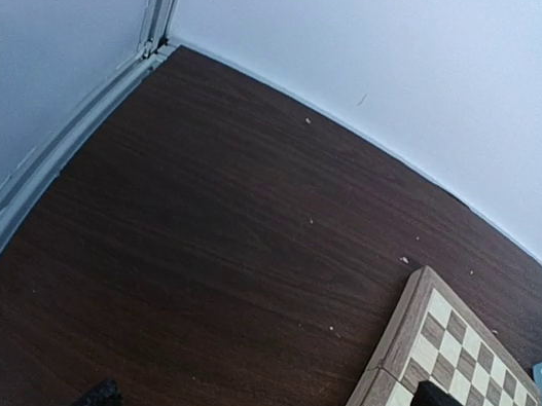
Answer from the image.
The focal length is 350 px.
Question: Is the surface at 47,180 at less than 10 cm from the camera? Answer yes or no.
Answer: No.

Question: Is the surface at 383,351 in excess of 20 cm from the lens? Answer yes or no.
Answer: Yes.

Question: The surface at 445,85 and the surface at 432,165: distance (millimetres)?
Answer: Approx. 143 mm.

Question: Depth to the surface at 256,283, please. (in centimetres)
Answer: Approx. 28.6 cm.

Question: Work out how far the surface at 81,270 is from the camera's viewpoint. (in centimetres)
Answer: Approx. 22.9 cm.

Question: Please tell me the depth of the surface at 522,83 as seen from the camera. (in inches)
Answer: Approx. 14.9 in.

